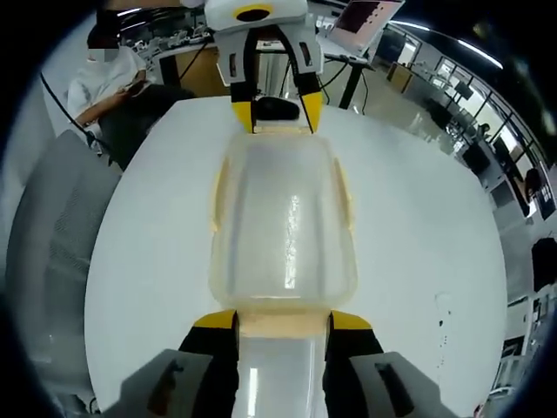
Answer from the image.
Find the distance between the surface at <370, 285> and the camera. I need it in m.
0.205 metres.
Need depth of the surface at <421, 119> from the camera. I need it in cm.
237.2 centimetres.
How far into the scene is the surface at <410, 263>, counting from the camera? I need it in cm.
22.2 centimetres.
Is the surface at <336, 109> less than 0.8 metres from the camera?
Yes.
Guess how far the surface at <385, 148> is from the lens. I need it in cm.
33.4 centimetres.
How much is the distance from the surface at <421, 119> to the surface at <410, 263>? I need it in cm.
395.0 centimetres.
